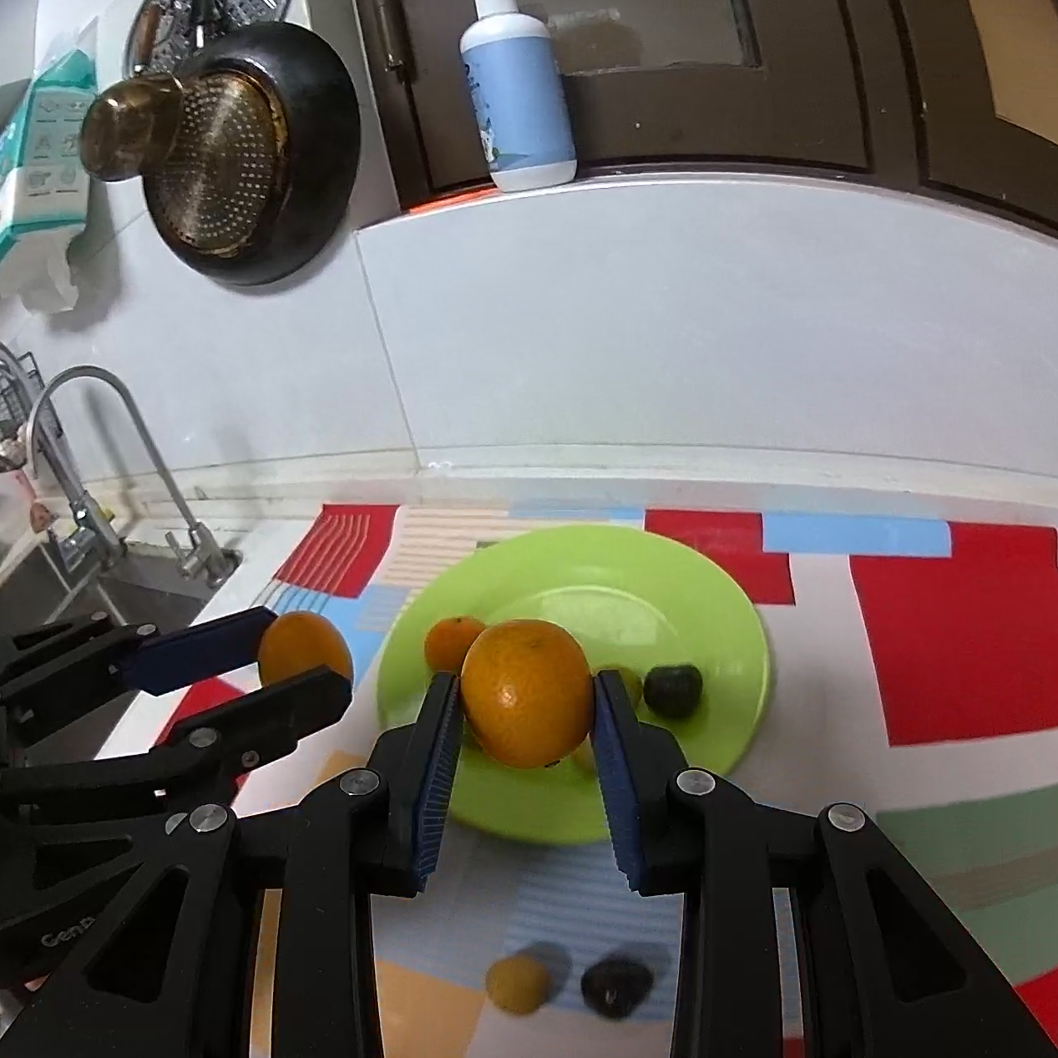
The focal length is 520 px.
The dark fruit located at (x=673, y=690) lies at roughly 0.236 m from the camera.
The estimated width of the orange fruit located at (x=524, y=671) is 0.028 m.
